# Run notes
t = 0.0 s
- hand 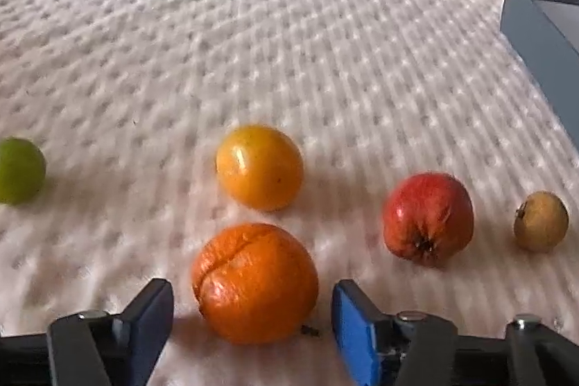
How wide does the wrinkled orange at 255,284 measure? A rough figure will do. Approx. 4 cm
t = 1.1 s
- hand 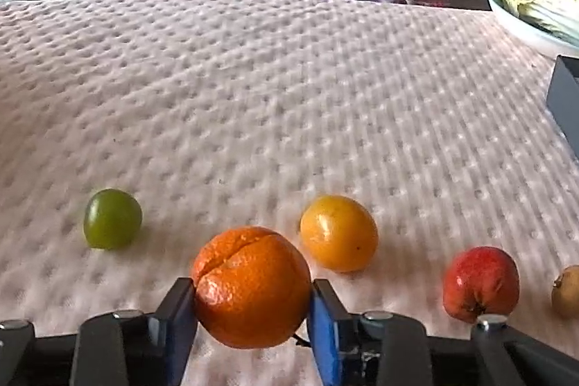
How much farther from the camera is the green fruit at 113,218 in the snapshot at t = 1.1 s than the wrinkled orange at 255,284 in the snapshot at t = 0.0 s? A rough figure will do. 9 cm
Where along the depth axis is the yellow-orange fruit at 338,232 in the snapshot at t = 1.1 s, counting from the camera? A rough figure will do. Approx. 22 cm
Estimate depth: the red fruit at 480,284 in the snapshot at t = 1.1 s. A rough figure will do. Approx. 19 cm
